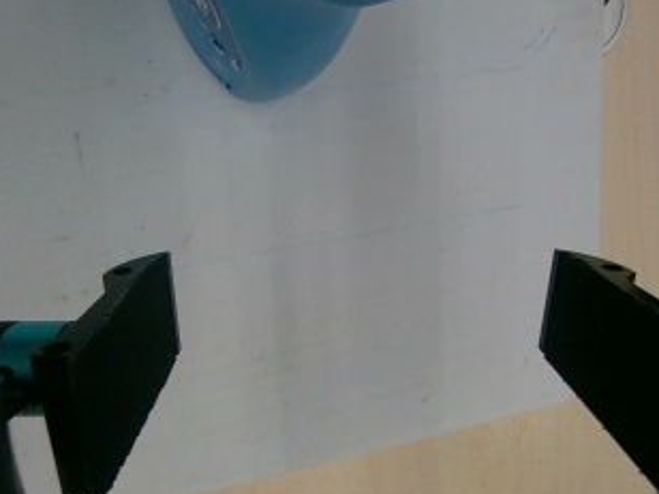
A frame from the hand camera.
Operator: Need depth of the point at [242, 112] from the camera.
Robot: 21.2 cm
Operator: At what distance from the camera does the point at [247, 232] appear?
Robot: 22.3 cm
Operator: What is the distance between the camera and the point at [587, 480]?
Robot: 34.2 cm
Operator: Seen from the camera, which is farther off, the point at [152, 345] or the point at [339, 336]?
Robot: The point at [339, 336]
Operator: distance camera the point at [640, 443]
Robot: 7.8 cm
